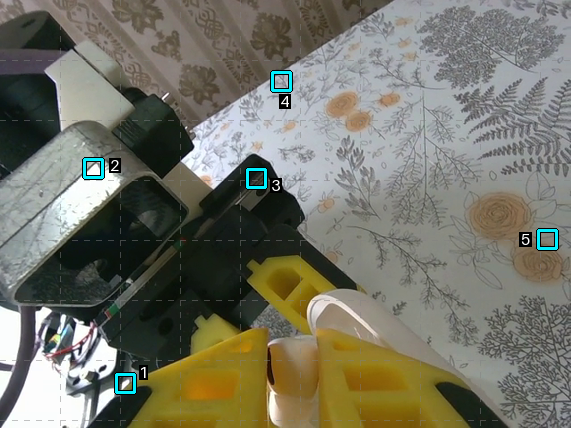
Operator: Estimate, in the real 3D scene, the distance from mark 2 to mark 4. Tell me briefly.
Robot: It comes to 44.9 cm.
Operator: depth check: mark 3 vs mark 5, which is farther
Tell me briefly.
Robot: Mark 5 is the more distant one.
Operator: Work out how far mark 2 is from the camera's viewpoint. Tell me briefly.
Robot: It's about 8.0 cm away.
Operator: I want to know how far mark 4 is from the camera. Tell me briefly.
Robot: Maybe 49.2 cm.
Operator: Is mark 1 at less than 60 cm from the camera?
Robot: Yes.
